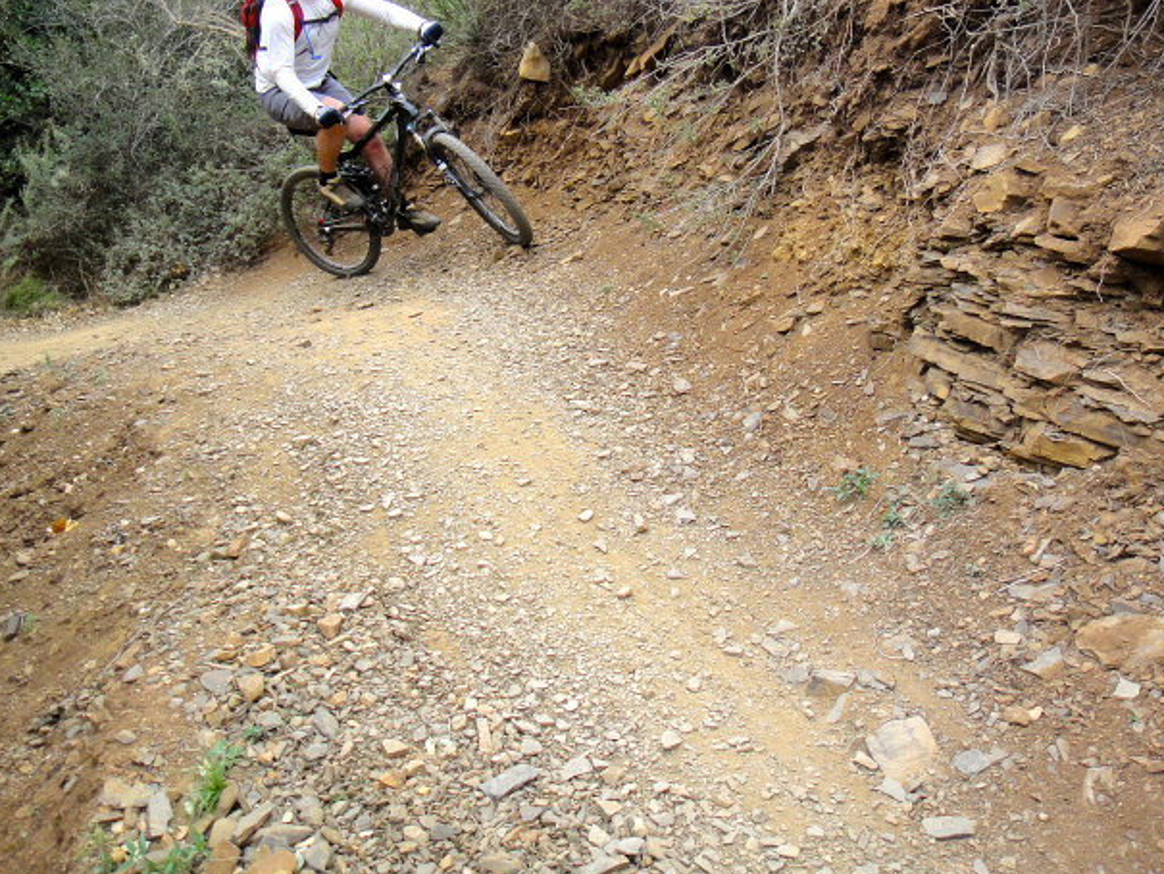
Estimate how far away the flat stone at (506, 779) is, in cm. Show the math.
Endpoints: (484, 795), (534, 766)
Real size ~ 18.0 cm
Size in pixels = sqrt((534 - 484)**2 + (795 - 766)**2) = 58 px
Focal length ~ 980 px
Depth = focal length * real size / size in pixels = 980 * 18.0 / 58 = 304.1 cm
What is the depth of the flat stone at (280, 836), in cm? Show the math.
Endpoints: (257, 833), (310, 836)
Real size ~ 15.8 cm
Size in pixels = sqrt((310 - 257)**2 + (836 - 833)**2) = 53 px
Depth = focal length * real size / size in pixels = 980 * 15.8 / 53 = 292.2 cm
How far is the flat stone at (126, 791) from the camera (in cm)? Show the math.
Endpoints: (101, 790), (149, 800)
Real size ~ 15.5 cm
Size in pixels = sqrt((149 - 101)**2 + (800 - 790)**2) = 49 px
Depth = focal length * real size / size in pixels = 980 * 15.5 / 49 = 310.0 cm
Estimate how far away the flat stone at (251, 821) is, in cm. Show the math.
Endpoints: (271, 802), (231, 842)
Real size ~ 16.8 cm
Size in pixels = sqrt((271 - 231)**2 + (842 - 802)**2) = 57 px
Depth = focal length * real size / size in pixels = 980 * 16.8 / 57 = 288.8 cm
